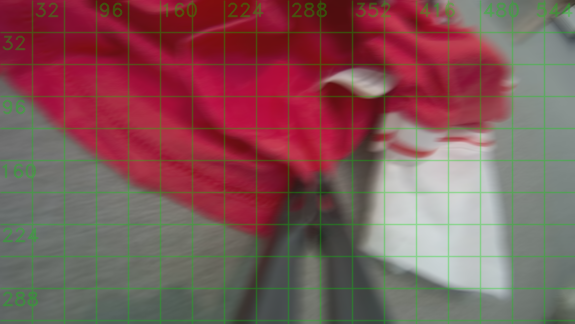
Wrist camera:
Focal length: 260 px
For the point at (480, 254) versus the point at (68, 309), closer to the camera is the point at (68, 309).
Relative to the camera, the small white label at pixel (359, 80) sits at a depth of 10.6 cm.
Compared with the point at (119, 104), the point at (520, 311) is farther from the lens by 7.1 cm.
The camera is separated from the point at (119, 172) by 9.7 cm.
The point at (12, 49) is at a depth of 8.9 cm.
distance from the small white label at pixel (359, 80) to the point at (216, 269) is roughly 9.3 cm
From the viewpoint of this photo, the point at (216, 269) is 9.8 cm away.
